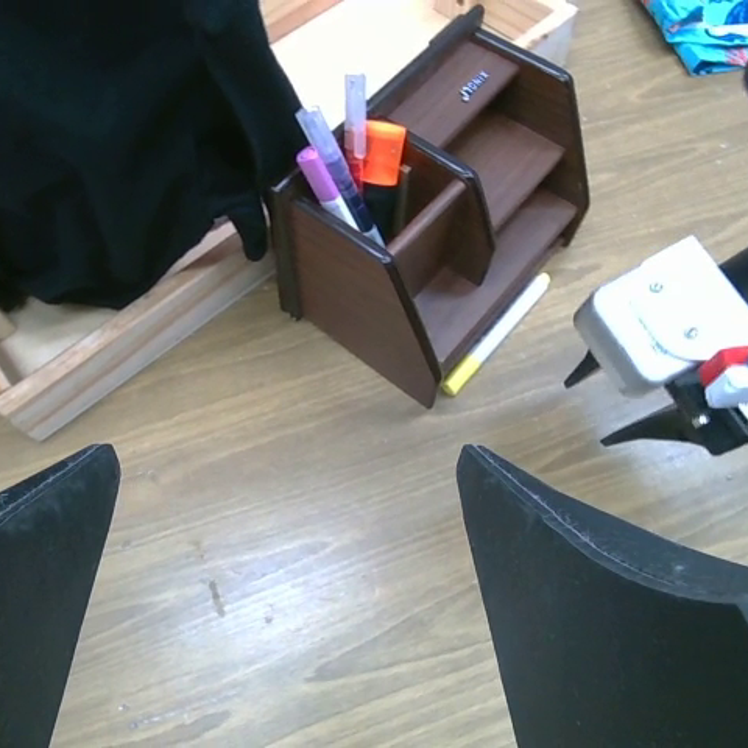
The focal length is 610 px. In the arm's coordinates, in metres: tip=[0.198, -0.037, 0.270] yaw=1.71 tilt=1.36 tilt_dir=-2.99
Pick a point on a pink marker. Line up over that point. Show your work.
Pink marker: at (309, 159)
Going straight down, the gripper lands at: (337, 604)
Offset right in the picture ≈ -0.003 m
Offset up in the picture ≈ 0.208 m
Picture right, in the arm's axes = (cos(yaw), sin(yaw)) = (cos(1.71), sin(1.71)) = (-0.139, 0.990)
Picture up, in the arm's axes = (-sin(yaw), cos(yaw)) = (-0.990, -0.139)
Move = offset right × picture right + offset up × picture up = -0.003 × (-0.139, 0.990) + 0.208 × (-0.990, -0.139) = (-0.206, -0.032) m
Target = tip + move = (0.198, -0.037) + (-0.206, -0.032) = (-0.008, -0.069) m
Distance to move = √((-0.206)² + (-0.032)²) = 0.208 m
Lined up before moving (within 0.02 m)? 0.208 ≥ 0.02, so no
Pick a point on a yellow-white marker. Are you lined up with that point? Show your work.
Yellow-white marker: at (533, 292)
Going straight down, the gripper lands at: (337, 604)
Offset right in the picture ≈ 0.153 m
Offset up in the picture ≈ 0.217 m
Picture right, in the arm's axes = (cos(yaw), sin(yaw)) = (cos(1.71), sin(1.71)) = (-0.139, 0.990)
Picture up, in the arm's axes = (-sin(yaw), cos(yaw)) = (-0.990, -0.139)
Move = offset right × picture right + offset up × picture up = 0.153 × (-0.139, 0.990) + 0.217 × (-0.990, -0.139) = (-0.236, 0.121) m
Target = tip + move = (0.198, -0.037) + (-0.236, 0.121) = (-0.038, 0.084) m
Distance to move = √((-0.236)² + 0.121²) = 0.265 m
Lined up (within 0.02 m)? 0.265 ≥ 0.02, so no
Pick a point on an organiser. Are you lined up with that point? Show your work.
Organiser: at (488, 116)
Going straight down, the gripper lands at: (337, 604)
Offset right in the picture ≈ 0.117 m
Offset up in the picture ≈ 0.305 m
Picture right, in the arm's axes = (cos(yaw), sin(yaw)) = (cos(1.71), sin(1.71)) = (-0.139, 0.990)
Picture up, in the arm's axes = (-sin(yaw), cos(yaw)) = (-0.990, -0.139)
Move = offset right × picture right + offset up × picture up = 0.117 × (-0.139, 0.990) + 0.305 × (-0.990, -0.139) = (-0.318, 0.073) m
Target = tip + move = (0.198, -0.037) + (-0.318, 0.073) = (-0.120, 0.036) m
Distance to move = √((-0.318)² + 0.073²) = 0.326 m
Lined up (within 0.02 m)? 0.326 ≥ 0.02, so no
